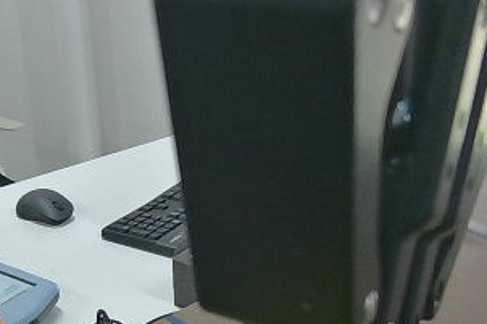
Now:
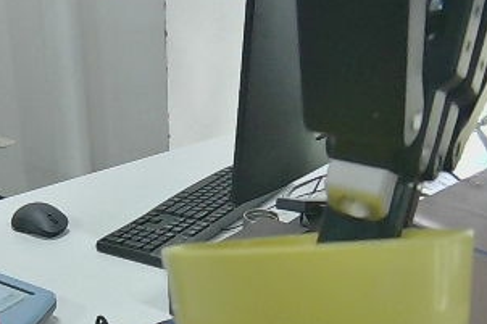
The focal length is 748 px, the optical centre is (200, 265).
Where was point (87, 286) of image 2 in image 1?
[91, 275]
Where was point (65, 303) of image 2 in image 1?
[68, 294]
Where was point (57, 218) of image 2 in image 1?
[62, 205]
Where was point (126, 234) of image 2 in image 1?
[132, 221]
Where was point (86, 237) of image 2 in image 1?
[91, 224]
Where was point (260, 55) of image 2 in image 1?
hidden
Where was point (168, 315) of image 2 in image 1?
[172, 307]
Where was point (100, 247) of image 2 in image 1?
[106, 235]
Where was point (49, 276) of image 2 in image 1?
[52, 265]
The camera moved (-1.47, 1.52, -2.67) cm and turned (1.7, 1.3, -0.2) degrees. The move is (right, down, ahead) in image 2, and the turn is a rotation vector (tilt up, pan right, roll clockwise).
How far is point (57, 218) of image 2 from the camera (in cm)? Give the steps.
Same point in image 1: (62, 205)
Lens distortion: small
With the camera's turn undone = (62, 205) rotated by (-1.7, -1.3, 0.2) degrees = (45, 227)
Shift in x = 45 − 57 = -12 px
Pixels from centre = 45 − 200 = -155 px
Depth = (focal length × move right − pixels from centre × move ahead) ÷ shift = (748 × (-1.47) − (-155) × (-2.67)) ÷ (-12) = (-1099.56 − 413.85) ÷ (-12) = -1513.41 ÷ (-12) = 126.1 cm
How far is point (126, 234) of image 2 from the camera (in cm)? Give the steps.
Same point in image 1: (132, 221)
Lens distortion: small
With the camera's turn undone = (132, 221) rotated by (-1.7, -1.3, 0.2) degrees = (115, 243)
Shift in x = 115 − 126 = -11 px
Pixels from centre = 115 − 200 = -85 px
Depth = (focal length × move right − pixels from centre × move ahead) ÷ shift = (748 × (-1.47) − (-85) × (-2.67)) ÷ (-11) = (-1099.56 − 226.95) ÷ (-11) = -1326.51 ÷ (-11) = 120.6 cm
